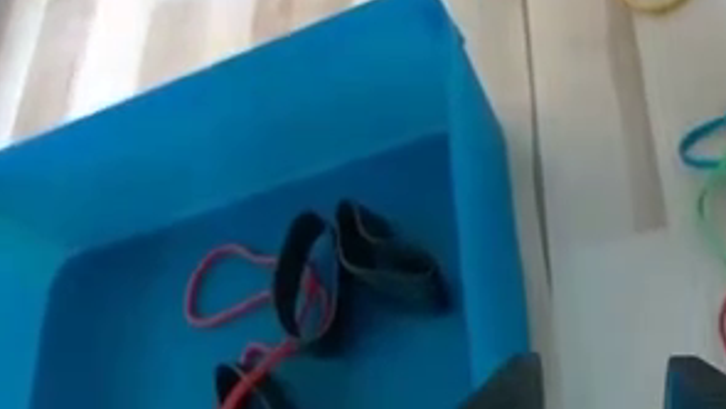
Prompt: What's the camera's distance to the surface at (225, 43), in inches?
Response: Approximately 17.1 in.

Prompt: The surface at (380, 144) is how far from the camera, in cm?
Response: Around 33.9 cm.

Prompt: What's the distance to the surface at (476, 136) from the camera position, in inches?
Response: Looks like 10.3 in.

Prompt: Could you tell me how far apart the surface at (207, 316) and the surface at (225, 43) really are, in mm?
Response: My estimate is 154 mm.

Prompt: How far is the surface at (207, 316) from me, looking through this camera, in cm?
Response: Roughly 35.0 cm from the viewpoint.

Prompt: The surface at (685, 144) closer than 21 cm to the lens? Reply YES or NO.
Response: NO

